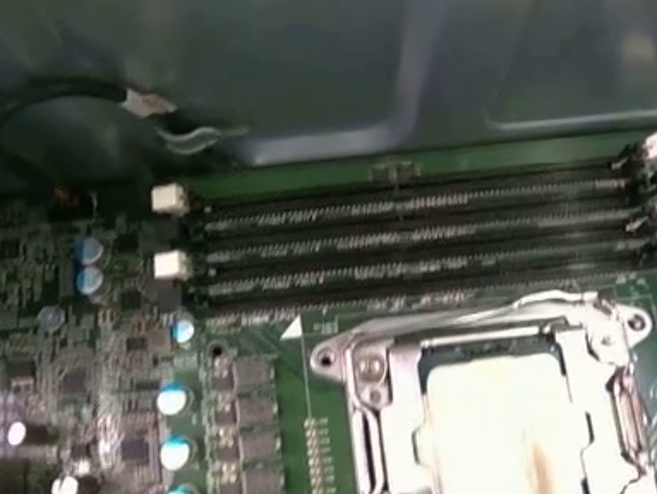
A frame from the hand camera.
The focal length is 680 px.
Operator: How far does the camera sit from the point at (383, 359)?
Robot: It's roughly 0.195 meters from the lens.
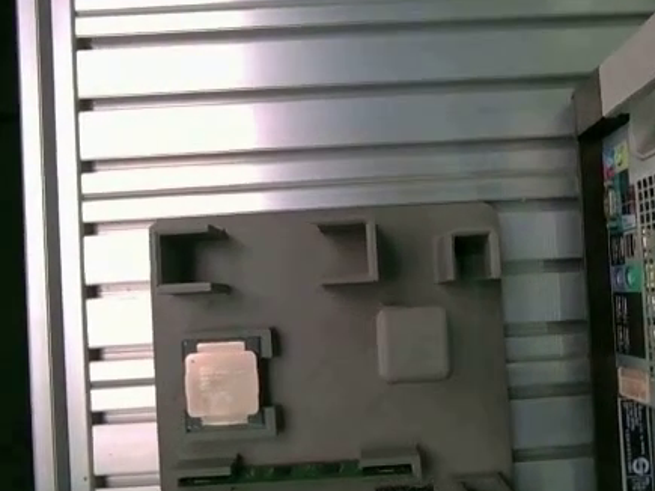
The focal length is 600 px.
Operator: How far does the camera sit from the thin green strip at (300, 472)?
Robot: It's roughly 0.352 meters from the lens.
